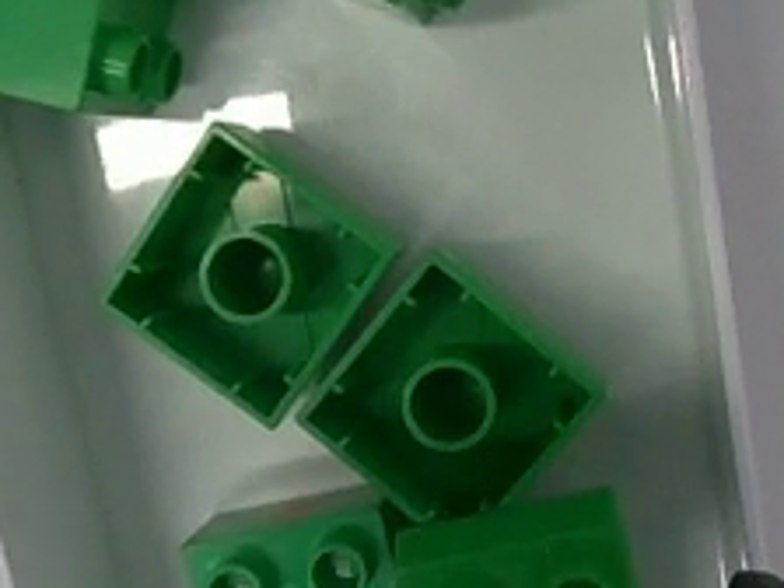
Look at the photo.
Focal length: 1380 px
Q1. Is the width of the green brick at column 250, row 267 above 3 inches?
A1. No

